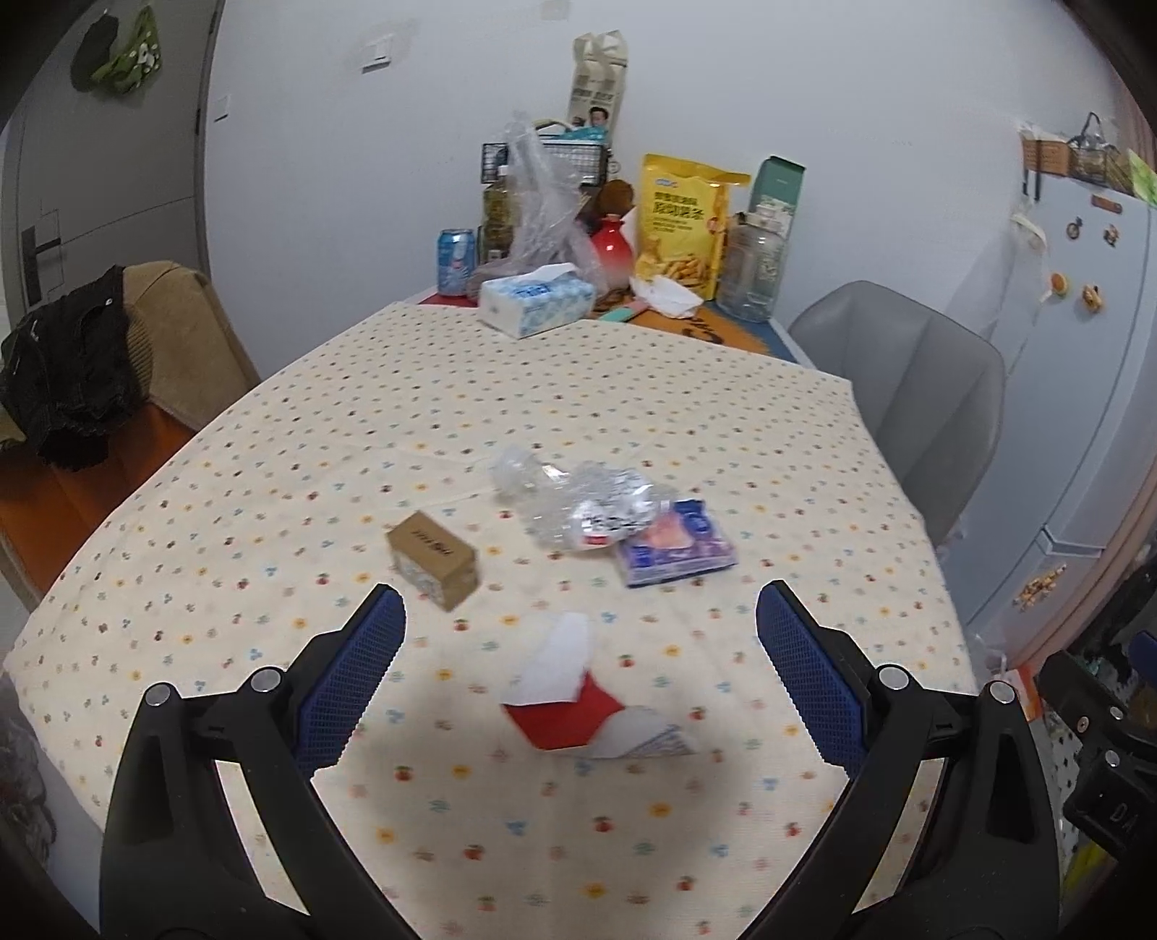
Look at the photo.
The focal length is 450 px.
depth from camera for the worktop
roughly 29 cm
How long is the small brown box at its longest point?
roughly 6 cm
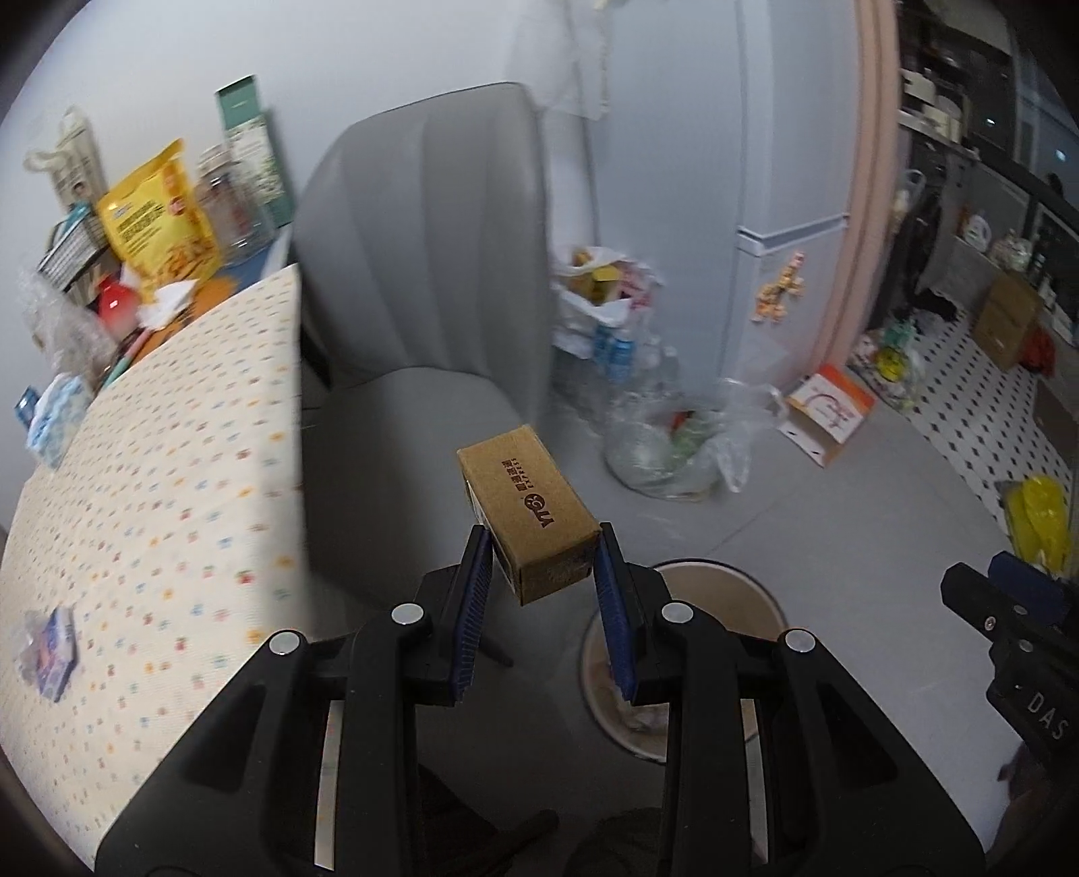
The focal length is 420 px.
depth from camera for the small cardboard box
roughly 12 cm
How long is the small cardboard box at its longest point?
roughly 5 cm
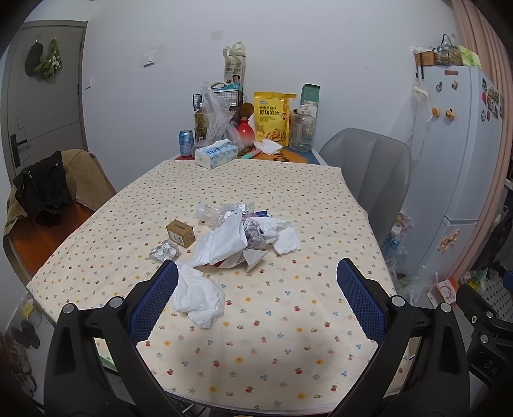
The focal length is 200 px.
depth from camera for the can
roughly 79 cm
